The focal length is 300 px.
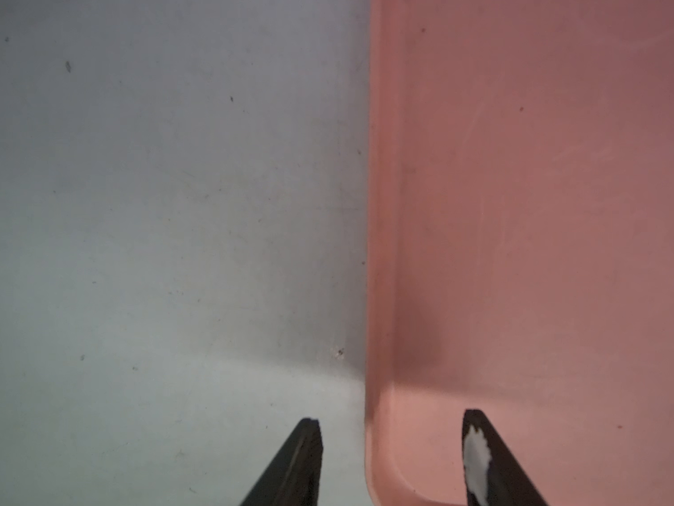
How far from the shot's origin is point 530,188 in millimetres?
90

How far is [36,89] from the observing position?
12.4 cm

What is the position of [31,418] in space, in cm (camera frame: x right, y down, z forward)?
(-13.9, 7.1, 15.5)

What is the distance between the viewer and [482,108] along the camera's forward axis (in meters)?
0.09

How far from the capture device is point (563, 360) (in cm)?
9.8

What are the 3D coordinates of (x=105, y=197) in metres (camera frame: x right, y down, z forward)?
(-0.088, -0.020, 0.127)

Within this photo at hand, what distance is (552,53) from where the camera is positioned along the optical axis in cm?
8.4

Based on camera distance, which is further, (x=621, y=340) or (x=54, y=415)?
(x=54, y=415)

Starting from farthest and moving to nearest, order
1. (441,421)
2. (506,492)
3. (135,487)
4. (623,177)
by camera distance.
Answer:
(135,487) → (441,421) → (623,177) → (506,492)

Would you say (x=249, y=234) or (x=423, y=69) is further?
(x=249, y=234)

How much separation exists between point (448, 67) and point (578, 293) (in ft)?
0.27

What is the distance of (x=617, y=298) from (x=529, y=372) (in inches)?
1.48

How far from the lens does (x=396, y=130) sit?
0.10 metres

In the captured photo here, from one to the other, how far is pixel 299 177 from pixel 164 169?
5.2cm

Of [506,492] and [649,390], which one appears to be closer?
[506,492]

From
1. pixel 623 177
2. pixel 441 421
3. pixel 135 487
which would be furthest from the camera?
pixel 135 487

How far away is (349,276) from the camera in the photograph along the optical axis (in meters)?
0.11

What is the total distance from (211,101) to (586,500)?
200 mm

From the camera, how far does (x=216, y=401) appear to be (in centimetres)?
13.5

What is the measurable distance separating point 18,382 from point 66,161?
99 millimetres

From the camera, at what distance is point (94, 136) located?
123 millimetres

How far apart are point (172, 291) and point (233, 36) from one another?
0.298 ft

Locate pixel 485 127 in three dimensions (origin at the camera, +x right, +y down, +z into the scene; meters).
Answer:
(0.047, -0.037, 0.090)
